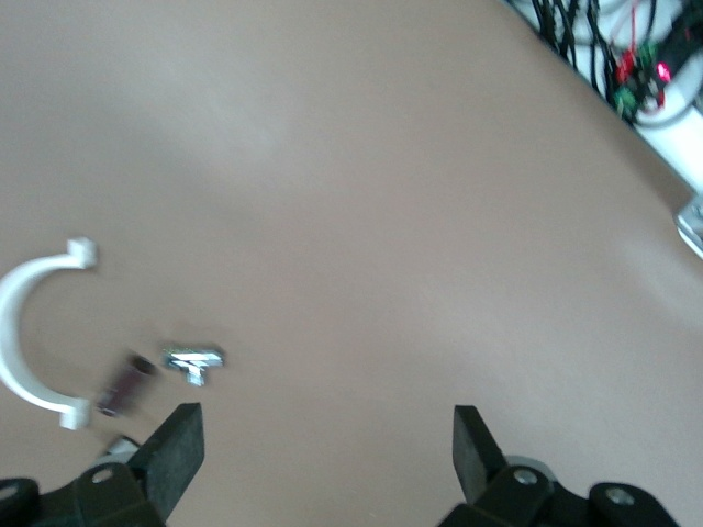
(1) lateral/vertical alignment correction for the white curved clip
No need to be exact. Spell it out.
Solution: left by thirty-four centimetres, up by two centimetres
